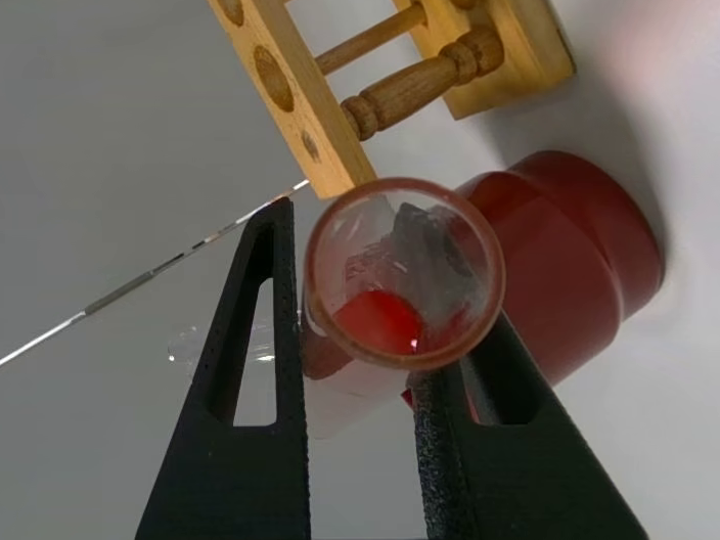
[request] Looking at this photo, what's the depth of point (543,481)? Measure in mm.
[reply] 77 millimetres
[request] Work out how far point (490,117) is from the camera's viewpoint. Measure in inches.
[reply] 11.0 inches
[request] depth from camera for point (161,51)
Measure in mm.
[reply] 381 millimetres
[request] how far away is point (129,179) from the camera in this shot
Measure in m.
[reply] 0.381 metres
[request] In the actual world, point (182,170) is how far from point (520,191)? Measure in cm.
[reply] 23.0 centimetres
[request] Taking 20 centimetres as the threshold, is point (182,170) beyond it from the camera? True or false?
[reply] true
